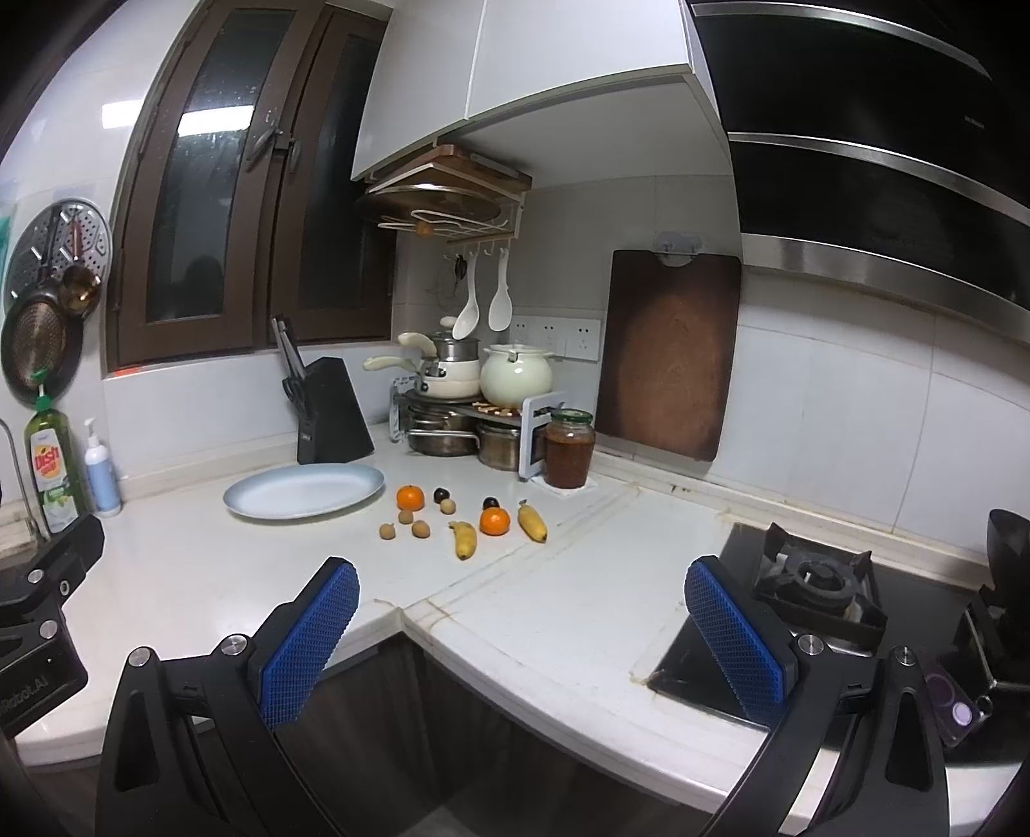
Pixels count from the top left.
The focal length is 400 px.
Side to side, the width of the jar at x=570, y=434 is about four inches.
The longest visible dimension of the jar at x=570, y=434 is six inches.
